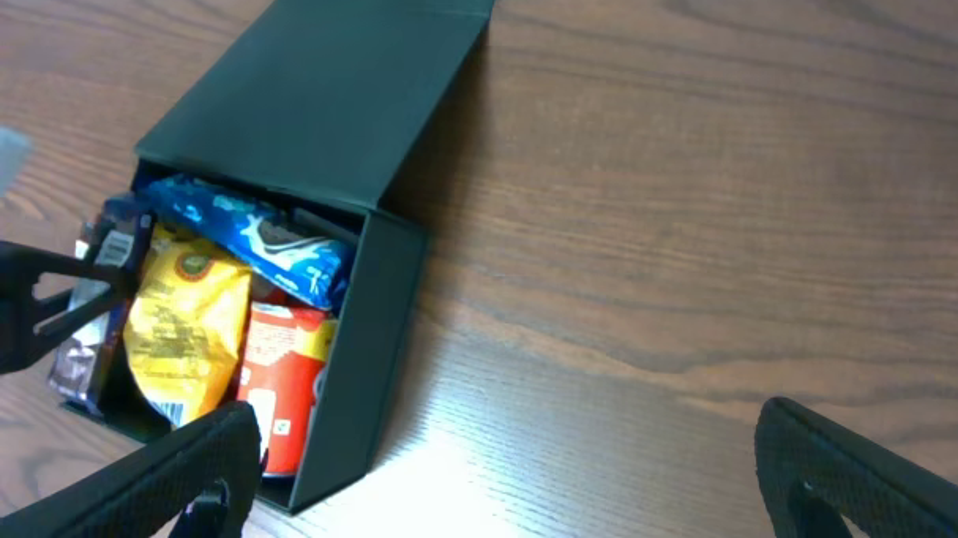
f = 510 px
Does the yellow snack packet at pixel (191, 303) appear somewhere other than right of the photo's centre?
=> yes
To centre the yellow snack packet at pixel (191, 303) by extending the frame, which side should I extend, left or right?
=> left
